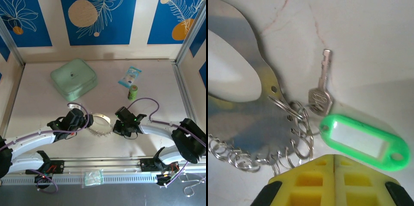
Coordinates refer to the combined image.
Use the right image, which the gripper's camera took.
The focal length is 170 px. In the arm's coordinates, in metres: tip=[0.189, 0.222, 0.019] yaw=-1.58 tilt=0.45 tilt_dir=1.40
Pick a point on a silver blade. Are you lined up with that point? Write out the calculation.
Silver blade: at (324, 74)
Spot straight below the gripper: (338, 156)
Gap right in the picture ≈ -0.009 m
Gap up in the picture ≈ 0.048 m
Picture right, in the arm's axes = (cos(yaw), sin(yaw)) = (cos(-1.58), sin(-1.58)) = (-0.009, -1.000)
Picture up, in the arm's axes = (-sin(yaw), cos(yaw)) = (1.000, -0.009)
Move = gap right · picture right + gap up · picture up = -0.009 · (-0.009, -1.000) + 0.048 · (1.000, -0.009) = (0.048, 0.009) m
Target = tip + move = (0.189, 0.222) + (0.048, 0.009) = (0.237, 0.231) m
Length of the move = √(0.048² + 0.009²) = 0.049 m
Lined up (within 0.02 m)? 0.049 ≥ 0.02, so no
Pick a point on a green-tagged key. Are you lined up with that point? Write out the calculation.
Green-tagged key: at (364, 142)
Spot straight below the gripper: (338, 156)
Gap right in the picture ≈ 0.014 m
Gap up in the picture ≈ 0.014 m
Picture right, in the arm's axes = (cos(yaw), sin(yaw)) = (cos(-1.58), sin(-1.58)) = (-0.009, -1.000)
Picture up, in the arm's axes = (-sin(yaw), cos(yaw)) = (1.000, -0.009)
Move = gap right · picture right + gap up · picture up = 0.014 · (-0.009, -1.000) + 0.014 · (1.000, -0.009) = (0.014, -0.014) m
Target = tip + move = (0.189, 0.222) + (0.014, -0.014) = (0.203, 0.208) m
Length of the move = √(0.014² + (-0.014)²) = 0.01980 m
Lined up (within 0.02 m)? 0.01980 < 0.02, so yes
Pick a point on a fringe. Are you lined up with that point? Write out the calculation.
Fringe: at (298, 152)
Spot straight below the gripper: (338, 156)
Gap right in the picture ≈ -0.031 m
Gap up in the picture ≈ -0.009 m, after correcting for the viewing angle (in raw pixels, the point is above the landing spot)
Picture right, in the arm's axes = (cos(yaw), sin(yaw)) = (cos(-1.58), sin(-1.58)) = (-0.009, -1.000)
Picture up, in the arm's axes = (-sin(yaw), cos(yaw)) = (1.000, -0.009)
Move = gap right · picture right + gap up · picture up = -0.031 · (-0.009, -1.000) + (-0.009) · (1.000, -0.009) = (-0.009, 0.031) m
Target = tip + move = (0.189, 0.222) + (-0.009, 0.031) = (0.180, 0.253) m
Length of the move = √((-0.009)² + 0.031²) = 0.032 m
Lined up (within 0.02 m)? 0.032 ≥ 0.02, so no
